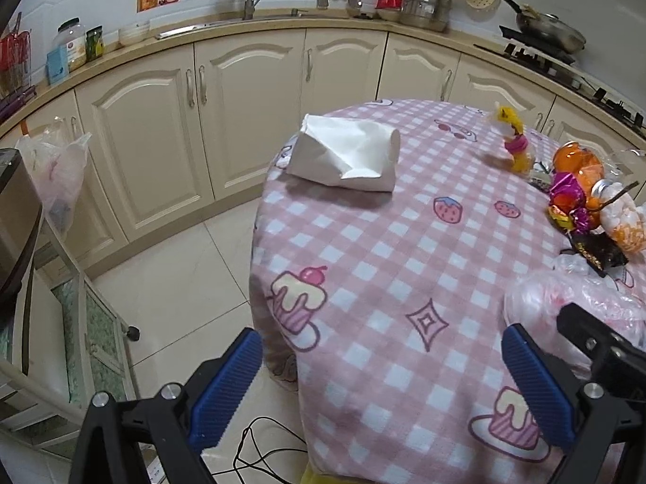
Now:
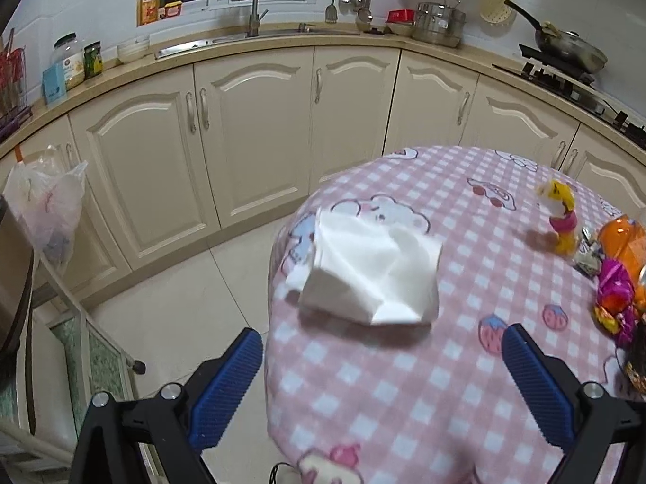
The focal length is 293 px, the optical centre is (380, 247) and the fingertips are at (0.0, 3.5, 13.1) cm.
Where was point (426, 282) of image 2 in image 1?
[383, 149]
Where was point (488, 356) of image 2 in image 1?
[442, 222]
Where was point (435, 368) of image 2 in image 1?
[394, 222]
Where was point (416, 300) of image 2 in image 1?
[376, 163]
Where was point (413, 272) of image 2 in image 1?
[374, 145]
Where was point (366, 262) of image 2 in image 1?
[339, 143]
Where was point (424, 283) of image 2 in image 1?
[382, 150]
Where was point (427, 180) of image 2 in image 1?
[399, 118]
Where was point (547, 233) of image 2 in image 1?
[505, 159]
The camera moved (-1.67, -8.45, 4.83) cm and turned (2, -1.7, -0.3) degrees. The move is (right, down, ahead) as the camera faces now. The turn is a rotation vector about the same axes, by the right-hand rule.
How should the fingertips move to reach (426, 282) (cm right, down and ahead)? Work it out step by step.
Match in image 1: (383, 149)
Lens distortion: small
Without the rotation = (383, 149) rotated by (-2, 1.7, 0.3) degrees = (392, 160)
Shift in y = 160 − 282 = -122 px
Pixels from centre = 160 − 247 = -87 px
Depth = (focal length × move down − pixels from centre × move ahead) / shift = (293 × (-8.45) − (-87) × 4.83) / (-122) = (-2475.85 − (-420.21)) / (-122) = -2055.64 / (-122) = 16.8 cm
Right of the camera = (x − centre x) × depth / focal length = (426 − 380) × 16.8 / 293 = 2.6 cm
Down from the camera = (y − centre y) × depth / focal length = (282 − 247) × 16.8 / 293 = 2.0 cm
Offset = (right, down, depth) − fingertips = (2.6, 2.0, 16.8) − (0.0, 3.5, 13.1) = (2.6, -1.5, 3.7) cm
Would closing now pinch that exact spot? no
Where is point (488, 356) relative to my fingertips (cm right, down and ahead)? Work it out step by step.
Match in image 1: (442, 222)
Lens distortion: too large to triangulate
Estimated depth ≈ 17.5 cm
Right of the camera ≈ 7.1 cm
Down from the camera ≈ 7.3 cm
Offset = (right, down, depth) − fingertips = (7.1, 7.3, 17.5) − (0.0, 3.5, 13.1) = (7.1, 3.8, 4.4) cm
Would closing now pinch that exact spot? no
